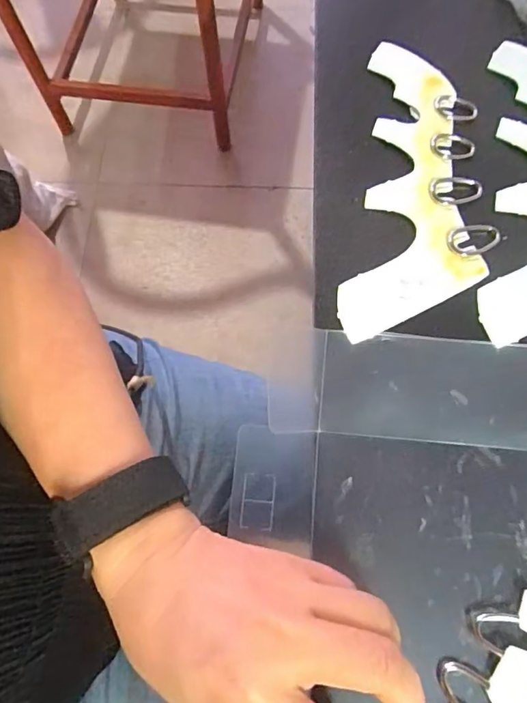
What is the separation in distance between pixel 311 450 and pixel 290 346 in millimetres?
789

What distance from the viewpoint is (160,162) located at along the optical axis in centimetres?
120.1

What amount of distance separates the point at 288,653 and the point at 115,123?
4.142 ft

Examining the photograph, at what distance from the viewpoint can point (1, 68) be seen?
4.255 ft

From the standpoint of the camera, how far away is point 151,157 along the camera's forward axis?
3.938 ft

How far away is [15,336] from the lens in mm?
230

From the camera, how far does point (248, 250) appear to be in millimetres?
1156

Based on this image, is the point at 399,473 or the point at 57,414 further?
the point at 399,473

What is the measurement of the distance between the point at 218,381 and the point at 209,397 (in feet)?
0.074

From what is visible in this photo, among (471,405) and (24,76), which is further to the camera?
(24,76)

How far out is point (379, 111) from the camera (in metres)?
0.340

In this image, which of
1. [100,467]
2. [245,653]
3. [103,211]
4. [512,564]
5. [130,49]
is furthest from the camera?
[130,49]

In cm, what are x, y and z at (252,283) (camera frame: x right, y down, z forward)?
(-2.4, -15.3, 111.8)

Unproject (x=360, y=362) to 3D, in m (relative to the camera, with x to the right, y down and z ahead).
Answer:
(0.054, 0.006, 0.274)

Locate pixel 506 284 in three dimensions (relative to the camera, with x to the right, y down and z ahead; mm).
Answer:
(143, -39, 293)

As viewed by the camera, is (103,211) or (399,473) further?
(103,211)

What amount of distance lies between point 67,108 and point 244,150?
0.444 m

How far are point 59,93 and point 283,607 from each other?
1267mm

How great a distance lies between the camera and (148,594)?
0.204m

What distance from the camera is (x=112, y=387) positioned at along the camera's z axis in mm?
245

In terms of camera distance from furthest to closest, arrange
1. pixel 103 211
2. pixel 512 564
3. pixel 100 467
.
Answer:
pixel 103 211 → pixel 512 564 → pixel 100 467

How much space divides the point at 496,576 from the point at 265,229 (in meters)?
1.017

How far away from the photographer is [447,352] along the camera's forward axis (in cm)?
27.0
